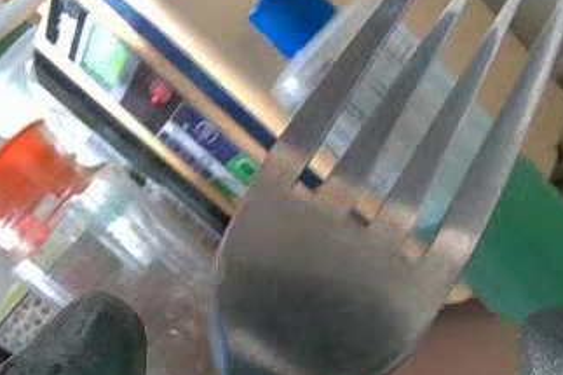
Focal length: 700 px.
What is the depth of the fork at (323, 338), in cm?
11.2
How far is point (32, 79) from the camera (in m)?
0.518
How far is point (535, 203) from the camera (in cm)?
30.3
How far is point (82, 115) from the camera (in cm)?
50.9
